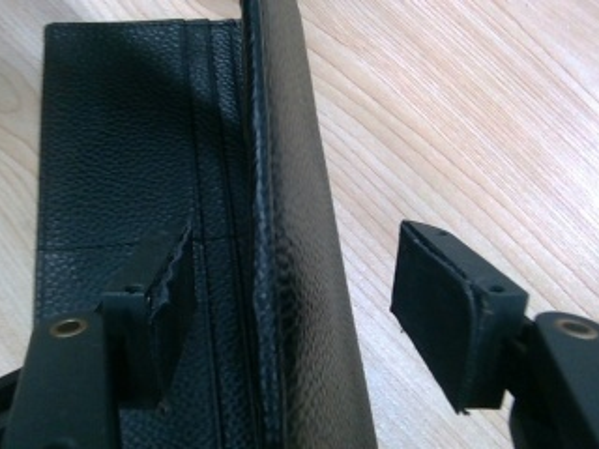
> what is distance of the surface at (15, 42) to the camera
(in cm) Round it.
16 centimeters
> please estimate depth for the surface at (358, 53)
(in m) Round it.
0.19 meters
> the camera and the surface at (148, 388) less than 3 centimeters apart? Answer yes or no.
No
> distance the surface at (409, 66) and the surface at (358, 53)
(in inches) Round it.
1 inch
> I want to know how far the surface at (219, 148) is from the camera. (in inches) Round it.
5 inches
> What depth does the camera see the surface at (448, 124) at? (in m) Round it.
0.19 meters
